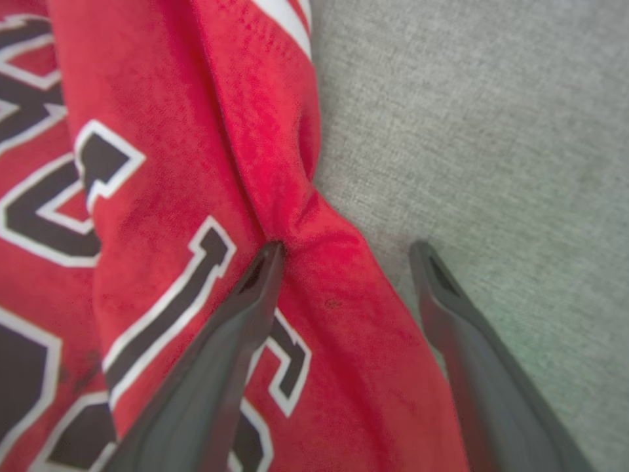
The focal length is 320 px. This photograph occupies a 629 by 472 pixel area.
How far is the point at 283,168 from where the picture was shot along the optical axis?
0.090m

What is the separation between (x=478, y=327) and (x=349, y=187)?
5.2 centimetres

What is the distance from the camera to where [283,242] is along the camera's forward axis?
0.101m

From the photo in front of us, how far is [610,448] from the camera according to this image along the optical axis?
0.088m

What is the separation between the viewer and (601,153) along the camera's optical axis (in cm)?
8.0

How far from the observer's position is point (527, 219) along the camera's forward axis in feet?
0.281

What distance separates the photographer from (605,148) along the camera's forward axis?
3.13 inches

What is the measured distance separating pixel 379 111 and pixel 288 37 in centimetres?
3.1

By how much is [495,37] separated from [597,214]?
0.058 metres

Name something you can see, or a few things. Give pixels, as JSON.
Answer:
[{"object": "lettering", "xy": [76, 196]}]

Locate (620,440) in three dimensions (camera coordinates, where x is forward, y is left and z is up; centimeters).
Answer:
(8.7, -9.5, -6.4)

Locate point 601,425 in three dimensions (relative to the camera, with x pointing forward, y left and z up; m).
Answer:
(0.088, -0.088, -0.059)

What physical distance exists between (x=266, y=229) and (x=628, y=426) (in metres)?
0.128

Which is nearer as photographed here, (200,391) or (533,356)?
(200,391)

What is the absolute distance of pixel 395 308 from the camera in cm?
9.2

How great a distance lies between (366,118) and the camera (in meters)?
0.093
